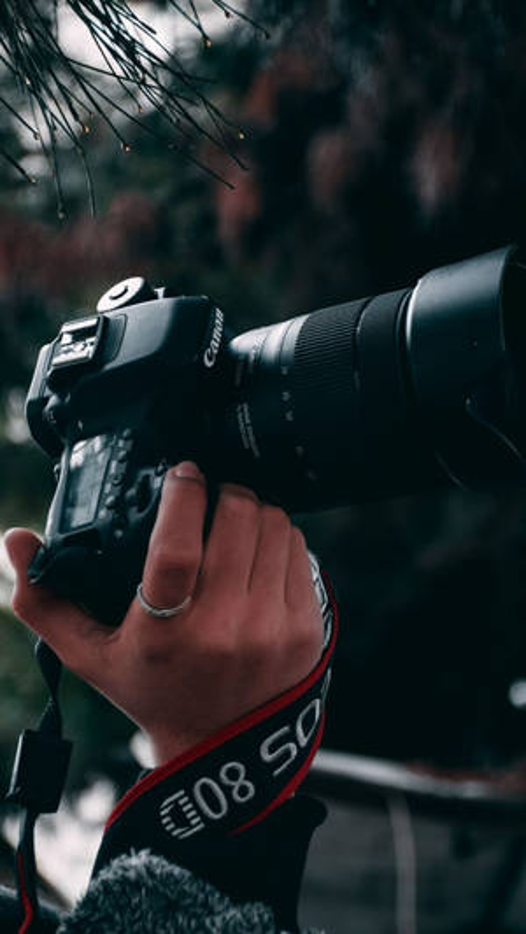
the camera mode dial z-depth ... 637 mm
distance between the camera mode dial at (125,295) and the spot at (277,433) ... 90 mm
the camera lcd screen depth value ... 595 mm
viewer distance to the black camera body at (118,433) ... 592 mm
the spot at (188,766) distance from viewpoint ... 552 mm
